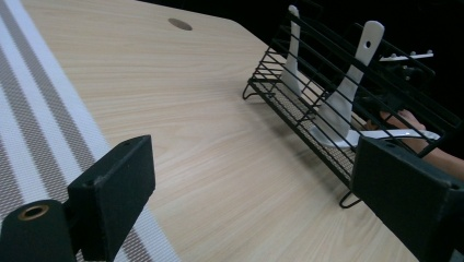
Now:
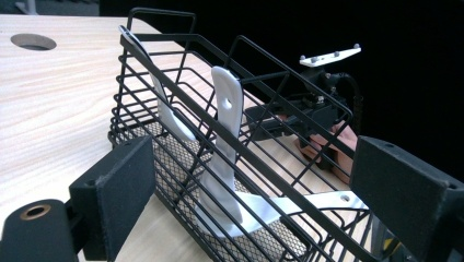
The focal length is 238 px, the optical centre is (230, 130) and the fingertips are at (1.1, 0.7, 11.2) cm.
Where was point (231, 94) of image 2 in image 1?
[375, 37]
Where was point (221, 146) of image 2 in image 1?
[352, 74]
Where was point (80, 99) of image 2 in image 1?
[216, 63]
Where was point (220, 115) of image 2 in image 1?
[358, 52]
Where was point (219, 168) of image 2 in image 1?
[345, 90]
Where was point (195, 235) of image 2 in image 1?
[312, 143]
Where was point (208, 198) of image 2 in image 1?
[324, 122]
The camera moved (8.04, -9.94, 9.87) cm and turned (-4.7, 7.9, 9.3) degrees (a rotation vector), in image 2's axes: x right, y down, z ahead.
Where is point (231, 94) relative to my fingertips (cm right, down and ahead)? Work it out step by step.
Same point in image 1: (375, 37)
Lens distortion: small
Without the rotation = (375, 37) rotated by (4.7, -7.9, -9.3) degrees = (320, 2)
Shift in y = 2 - 94 = -92 px
Pixels from centre = 2 - 130 = -128 px
Depth = (focal length * move down - pixels from centre * move ahead) / shift = (238 * (-9.94) - (-128) * 9.87) / (-92) = (-2365.72 - (-1263.36)) / (-92) = -1102.36 / (-92) = 12.0 cm
Right of the camera = (x - centre x) * depth / focal length = (231 - 230) * 12.0 / 238 = 0.1 cm
Down from the camera = (y - centre y) * depth / focal length = (94 - 130) * 12.0 / 238 = -1.8 cm
Offset = (right, down, depth) - fingertips = (0.1, -1.8, 12.0) - (1.1, 0.7, 11.2) = (-1.0, -2.5, 0.8) cm
Would closing now pinch that exact spot? no
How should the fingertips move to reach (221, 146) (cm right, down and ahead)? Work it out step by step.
Same point in image 1: (352, 74)
Lens distortion: small
Without the rotation = (352, 74) rotated by (4.7, -7.9, -9.3) degrees = (304, 41)
Shift in y = 41 - 146 = -105 px
Pixels from centre = 41 - 130 = -89 px
Depth = (focal length * move down - pixels from centre * move ahead) / shift = (238 * (-9.94) - (-89) * 9.87) / (-105) = (-2365.72 - (-878.43)) / (-105) = -1487.29 / (-105) = 14.2 cm
Right of the camera = (x - centre x) * depth / focal length = (221 - 230) * 14.2 / 238 = -0.5 cm
Down from the camera = (y - centre y) * depth / focal length = (146 - 130) * 14.2 / 238 = 1.0 cm
Offset = (right, down, depth) - fingertips = (-0.5, 1.0, 14.2) - (1.1, 0.7, 11.2) = (-1.6, 0.3, 3.0) cm
Would closing now pinch that exact spot? no
